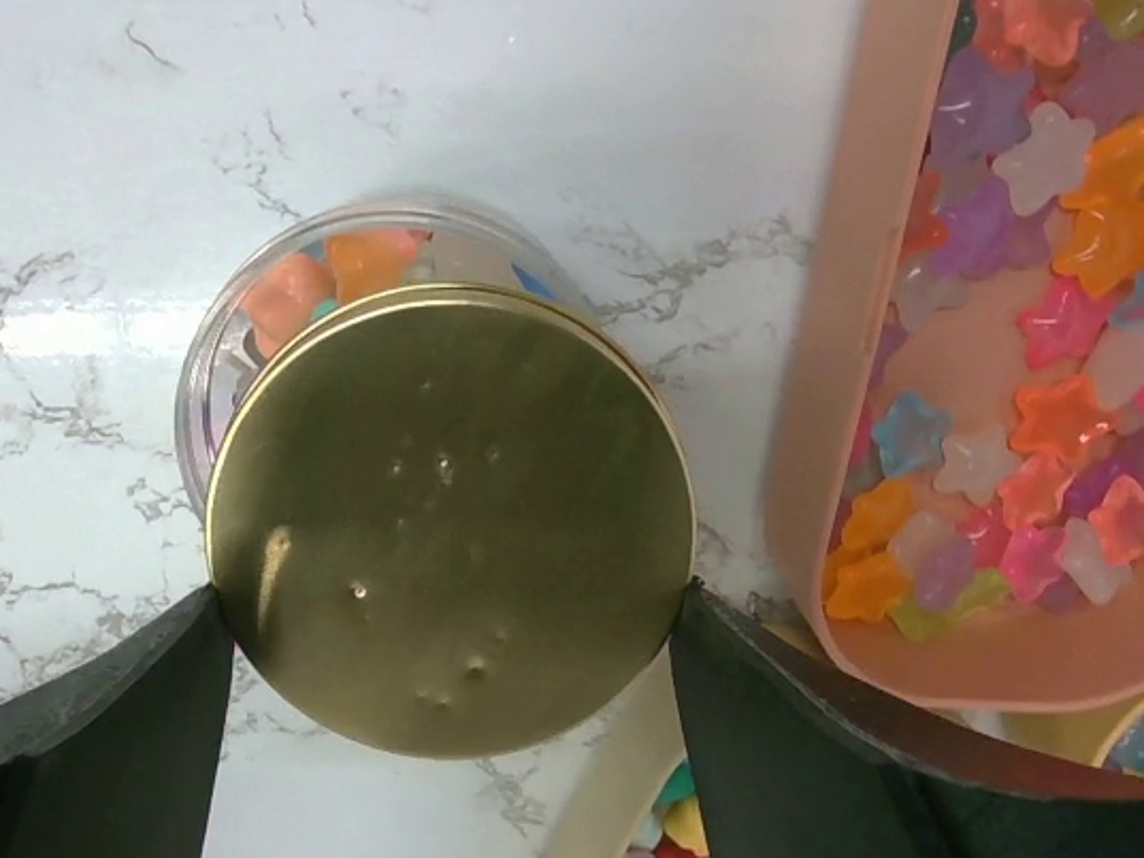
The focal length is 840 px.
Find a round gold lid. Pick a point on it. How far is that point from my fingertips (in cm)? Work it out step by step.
Where the fingertips would meet: pixel (456, 613), depth ≈ 14.9 cm
Round gold lid: pixel (450, 514), depth ≈ 12.9 cm
Ahead = object depth - fingertip depth = 12.9 - 14.9 = -2.0 cm
Right of the fingertips ≈ -0.1 cm
Down from the fingertips ≈ -1.8 cm
Total distance = sqrt(ahead^2 + right^2 + down^2) = sqrt((-2.0)^2 + (-0.1)^2 + (-1.8)^2) = 2.7 cm
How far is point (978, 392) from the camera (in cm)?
20.4
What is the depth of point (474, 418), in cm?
12.4
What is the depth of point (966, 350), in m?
0.200
